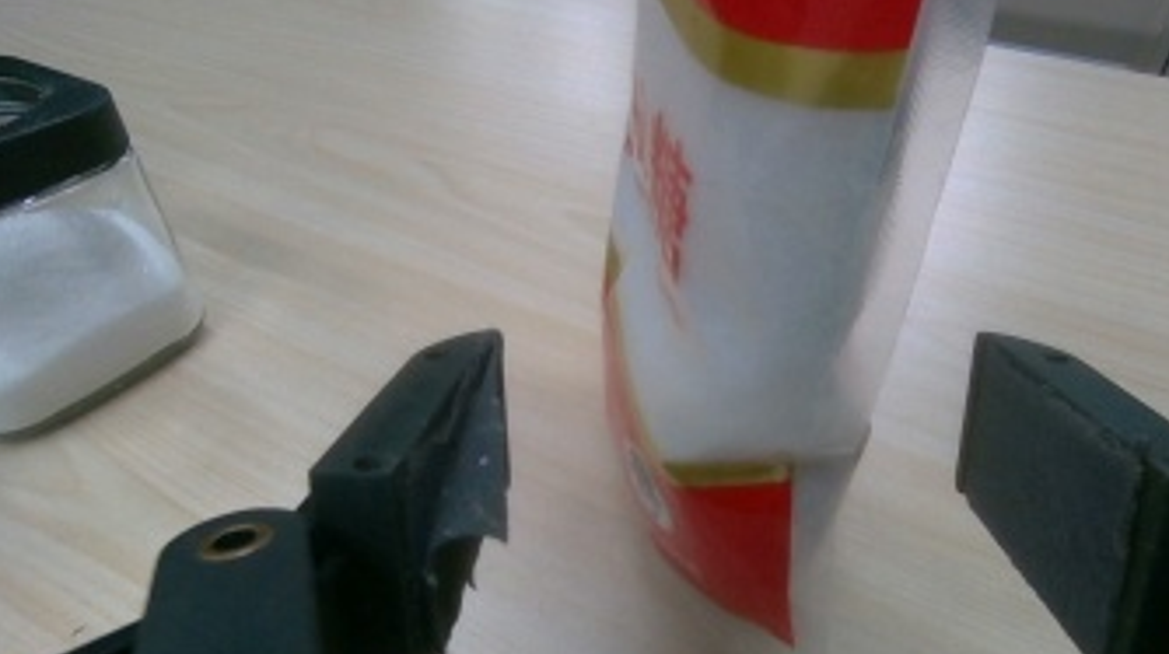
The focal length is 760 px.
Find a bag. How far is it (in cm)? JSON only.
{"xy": [764, 173], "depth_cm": 10.0}
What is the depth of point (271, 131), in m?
0.390
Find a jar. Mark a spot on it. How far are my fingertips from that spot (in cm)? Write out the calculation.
Where the fingertips would meet: at (724, 373), depth ≈ 11.2 cm
Jar: at (29, 278), depth ≈ 20.1 cm
Forward = object depth - fingertip depth = 20.1 - 11.2 = 8.9 cm
Right of the fingertips ≈ -17.8 cm
Down from the fingertips ≈ -2.0 cm
Distance = sqrt(forward^2 + right^2 + down^2) = sqrt(8.9^2 + (-17.8)^2 + (-2.0)^2) = 20.0 cm
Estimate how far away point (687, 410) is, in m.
0.135
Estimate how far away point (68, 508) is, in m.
0.206
